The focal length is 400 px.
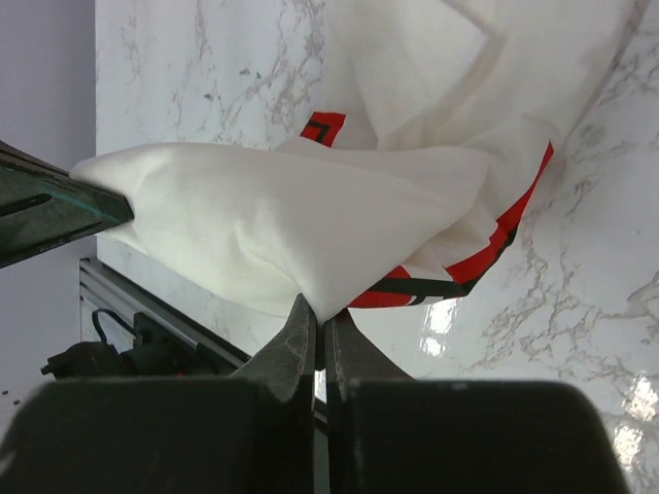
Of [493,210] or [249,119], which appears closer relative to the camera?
[493,210]

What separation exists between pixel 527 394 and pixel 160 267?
59.1cm

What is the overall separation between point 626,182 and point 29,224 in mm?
325

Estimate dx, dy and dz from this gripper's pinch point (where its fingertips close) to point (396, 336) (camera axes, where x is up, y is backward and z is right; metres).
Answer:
(-0.054, -0.194, 0.061)

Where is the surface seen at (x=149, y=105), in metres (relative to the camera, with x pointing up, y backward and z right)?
(0.189, -0.530, -0.236)

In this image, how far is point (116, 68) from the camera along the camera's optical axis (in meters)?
0.572

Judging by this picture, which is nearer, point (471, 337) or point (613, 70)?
point (613, 70)

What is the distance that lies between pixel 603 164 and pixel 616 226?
39 millimetres

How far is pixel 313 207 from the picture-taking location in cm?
15.0

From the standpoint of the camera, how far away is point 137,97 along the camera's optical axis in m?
0.547

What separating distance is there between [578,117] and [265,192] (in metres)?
0.207

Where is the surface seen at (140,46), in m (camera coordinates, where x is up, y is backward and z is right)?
(0.267, -0.527, -0.247)

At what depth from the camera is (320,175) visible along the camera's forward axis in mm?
168

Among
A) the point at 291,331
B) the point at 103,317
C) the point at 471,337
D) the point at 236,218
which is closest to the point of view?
the point at 291,331

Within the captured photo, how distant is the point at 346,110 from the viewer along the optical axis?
34.6 centimetres

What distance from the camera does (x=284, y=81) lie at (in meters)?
0.383

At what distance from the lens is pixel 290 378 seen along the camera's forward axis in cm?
7.6

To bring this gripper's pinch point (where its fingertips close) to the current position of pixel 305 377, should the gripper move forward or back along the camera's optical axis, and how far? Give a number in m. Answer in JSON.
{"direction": "back", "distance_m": 0.073}

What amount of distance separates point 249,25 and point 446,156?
27.9 cm

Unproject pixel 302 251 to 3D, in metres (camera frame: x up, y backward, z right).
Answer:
(-0.001, -0.134, -0.008)

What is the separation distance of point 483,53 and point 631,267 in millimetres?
161

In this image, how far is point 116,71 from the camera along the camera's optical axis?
0.572 m

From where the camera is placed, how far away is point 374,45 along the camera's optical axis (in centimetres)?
31.3

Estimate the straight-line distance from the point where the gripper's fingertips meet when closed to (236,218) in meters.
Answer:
0.047

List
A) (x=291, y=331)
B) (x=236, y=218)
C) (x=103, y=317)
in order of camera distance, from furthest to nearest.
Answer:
(x=103, y=317)
(x=236, y=218)
(x=291, y=331)

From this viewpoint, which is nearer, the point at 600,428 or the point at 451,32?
the point at 600,428

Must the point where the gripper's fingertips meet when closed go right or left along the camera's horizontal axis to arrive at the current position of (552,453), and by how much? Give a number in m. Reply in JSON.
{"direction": "right", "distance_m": 0.019}
